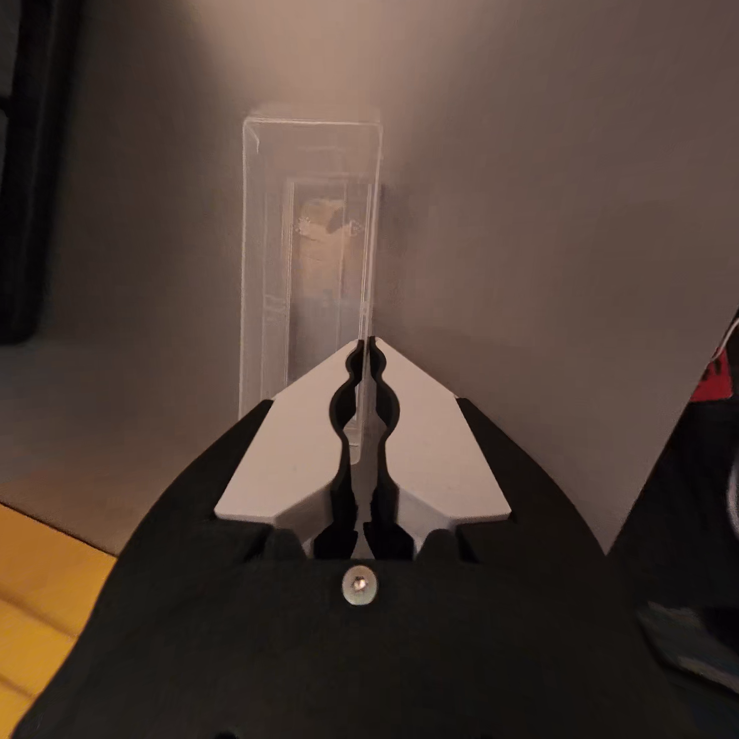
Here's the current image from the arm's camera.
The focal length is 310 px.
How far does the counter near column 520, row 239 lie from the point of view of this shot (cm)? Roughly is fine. about 15 cm
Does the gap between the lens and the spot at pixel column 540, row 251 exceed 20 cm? no
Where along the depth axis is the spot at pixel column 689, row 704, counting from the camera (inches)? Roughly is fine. about 10 in
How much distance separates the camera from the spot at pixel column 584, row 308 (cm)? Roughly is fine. about 15 cm
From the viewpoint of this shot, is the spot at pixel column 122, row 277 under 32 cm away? yes
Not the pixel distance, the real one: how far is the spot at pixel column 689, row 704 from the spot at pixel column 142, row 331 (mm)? about 515 mm
